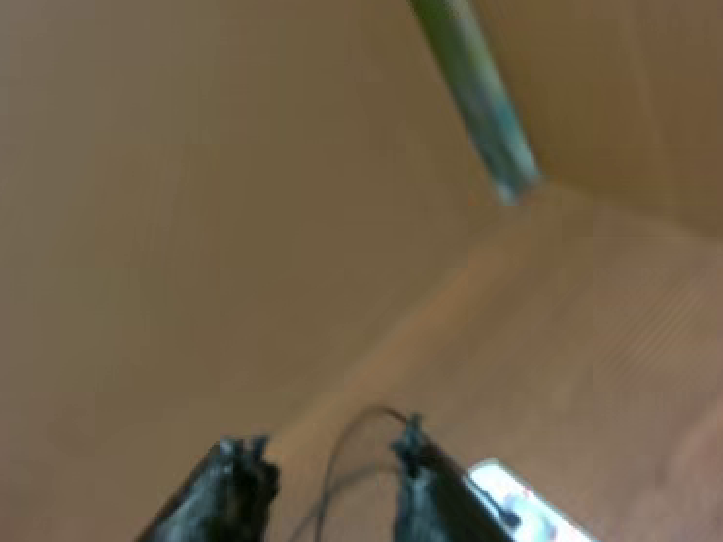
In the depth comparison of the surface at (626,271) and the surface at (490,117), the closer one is the surface at (626,271).
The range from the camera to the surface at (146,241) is 64 centimetres.
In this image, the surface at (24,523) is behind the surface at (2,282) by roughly 10 centimetres.
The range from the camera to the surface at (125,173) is 60 centimetres.
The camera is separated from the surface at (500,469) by 63 centimetres.
